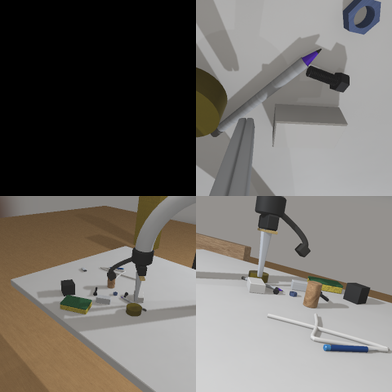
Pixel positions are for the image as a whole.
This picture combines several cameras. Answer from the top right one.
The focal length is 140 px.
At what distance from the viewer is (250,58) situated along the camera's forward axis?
93mm

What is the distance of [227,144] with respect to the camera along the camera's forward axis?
0.492 feet

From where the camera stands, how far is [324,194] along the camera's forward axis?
0.27m

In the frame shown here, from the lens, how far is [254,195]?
0.805ft

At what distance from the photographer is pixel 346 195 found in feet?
0.91

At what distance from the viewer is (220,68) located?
0.10 metres

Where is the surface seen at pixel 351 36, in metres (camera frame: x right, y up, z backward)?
(0.035, 0.039, -0.092)

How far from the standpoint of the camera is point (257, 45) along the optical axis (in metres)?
0.09

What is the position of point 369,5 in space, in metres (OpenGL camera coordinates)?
(0.038, 0.047, -0.075)

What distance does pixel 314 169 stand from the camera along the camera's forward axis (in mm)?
204

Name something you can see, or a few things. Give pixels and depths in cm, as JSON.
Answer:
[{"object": "nut", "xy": [369, 18], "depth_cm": 8.2}, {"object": "pen", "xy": [266, 91], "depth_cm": 10.3}, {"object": "block", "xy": [307, 126], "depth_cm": 11.1}, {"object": "bolt", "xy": [329, 78], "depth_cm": 9.9}]
